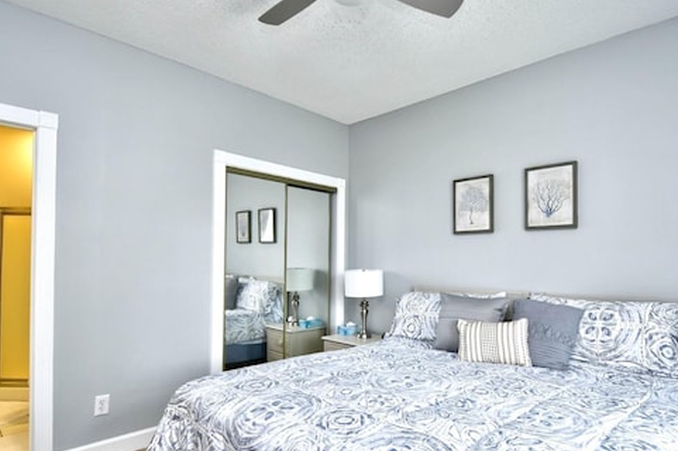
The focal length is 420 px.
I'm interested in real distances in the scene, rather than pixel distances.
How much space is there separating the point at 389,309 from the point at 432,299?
809mm

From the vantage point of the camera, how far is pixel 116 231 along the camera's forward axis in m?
2.77

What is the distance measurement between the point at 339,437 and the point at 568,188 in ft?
7.53

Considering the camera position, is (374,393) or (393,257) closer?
(374,393)

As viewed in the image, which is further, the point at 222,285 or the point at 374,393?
the point at 222,285

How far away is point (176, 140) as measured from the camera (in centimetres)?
310

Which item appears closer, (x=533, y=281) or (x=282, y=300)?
(x=533, y=281)

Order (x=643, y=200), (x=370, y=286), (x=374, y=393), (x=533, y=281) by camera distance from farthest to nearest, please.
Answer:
(x=370, y=286)
(x=533, y=281)
(x=643, y=200)
(x=374, y=393)

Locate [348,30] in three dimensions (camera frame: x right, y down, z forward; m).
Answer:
(0.07, -1.19, 2.66)

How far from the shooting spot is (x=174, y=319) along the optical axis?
2.99 meters

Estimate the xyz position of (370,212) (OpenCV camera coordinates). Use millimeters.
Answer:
(310, -122, 4109)

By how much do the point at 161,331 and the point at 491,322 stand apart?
87.6 inches

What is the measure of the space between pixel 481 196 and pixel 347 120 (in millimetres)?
1669

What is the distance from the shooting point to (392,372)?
215 centimetres

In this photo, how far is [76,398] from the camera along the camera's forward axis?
8.38ft

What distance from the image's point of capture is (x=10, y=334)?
156 inches

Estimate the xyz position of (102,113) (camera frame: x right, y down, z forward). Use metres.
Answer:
(-1.49, -0.70, 2.78)

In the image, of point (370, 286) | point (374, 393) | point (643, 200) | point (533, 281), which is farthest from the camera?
point (370, 286)

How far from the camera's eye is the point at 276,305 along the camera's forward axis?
3741 millimetres

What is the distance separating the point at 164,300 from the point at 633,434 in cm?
275

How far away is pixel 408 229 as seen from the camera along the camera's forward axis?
12.3 ft

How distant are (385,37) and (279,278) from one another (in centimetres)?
213

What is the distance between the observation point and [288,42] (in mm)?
2837
